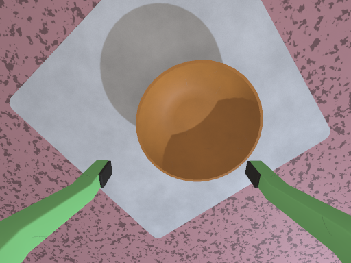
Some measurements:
**Question:** camera to the bowl at column 198, row 121 longer than camera to the spot at column 226, row 66?
A) No B) Yes
**Answer:** B

**Question:** the depth at the spot at column 338, row 73?
A) 0.212 meters B) 0.024 meters C) 0.102 meters D) 0.050 meters
**Answer:** A

**Question:** Is the spot at column 83, row 86 further away from the camera than the spot at column 309, row 259?
A) No B) Yes
**Answer:** A

**Question:** Looking at this photo, what's the depth of the spot at column 146, row 255?
A) 0.317 meters B) 0.156 meters C) 0.644 meters
**Answer:** A

**Question:** The spot at column 181, row 101 is less than 0.4 meters from camera, true?
A) No B) Yes
**Answer:** B

